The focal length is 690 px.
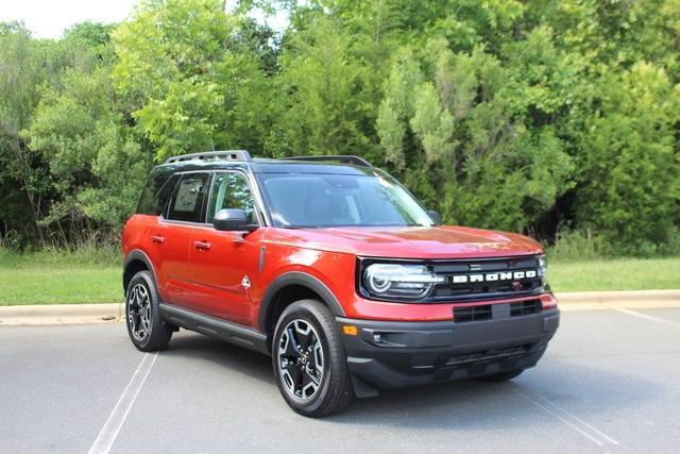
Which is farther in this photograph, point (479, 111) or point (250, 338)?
point (479, 111)

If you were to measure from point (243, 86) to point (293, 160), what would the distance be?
30.4ft

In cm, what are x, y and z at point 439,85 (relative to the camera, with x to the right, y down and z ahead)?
(209, -297, 1461)

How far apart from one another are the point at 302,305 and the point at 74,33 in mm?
35376

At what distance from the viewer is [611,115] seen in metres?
15.5

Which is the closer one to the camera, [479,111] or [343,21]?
[479,111]

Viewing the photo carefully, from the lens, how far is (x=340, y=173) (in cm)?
633

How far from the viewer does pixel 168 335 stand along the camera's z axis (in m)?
7.13

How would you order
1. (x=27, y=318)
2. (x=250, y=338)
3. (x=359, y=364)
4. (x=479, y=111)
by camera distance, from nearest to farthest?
(x=359, y=364)
(x=250, y=338)
(x=27, y=318)
(x=479, y=111)

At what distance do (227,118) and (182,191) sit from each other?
854 cm

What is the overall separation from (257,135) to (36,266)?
529 cm

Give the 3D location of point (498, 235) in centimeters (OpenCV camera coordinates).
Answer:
(127, 7, 556)

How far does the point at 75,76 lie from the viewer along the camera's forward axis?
15172 millimetres

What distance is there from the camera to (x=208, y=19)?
14562 mm

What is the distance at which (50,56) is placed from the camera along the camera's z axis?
16.2 m

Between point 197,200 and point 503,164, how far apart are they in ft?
30.8

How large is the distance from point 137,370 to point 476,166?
9.64 metres

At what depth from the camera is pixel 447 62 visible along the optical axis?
14680 mm

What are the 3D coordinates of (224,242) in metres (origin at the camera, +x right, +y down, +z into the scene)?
(-0.98, 0.14, 5.91)

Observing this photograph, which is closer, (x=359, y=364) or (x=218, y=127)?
(x=359, y=364)

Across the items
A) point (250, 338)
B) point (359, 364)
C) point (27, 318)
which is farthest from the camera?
point (27, 318)

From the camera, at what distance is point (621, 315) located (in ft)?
30.7

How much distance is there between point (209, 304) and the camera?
6113mm
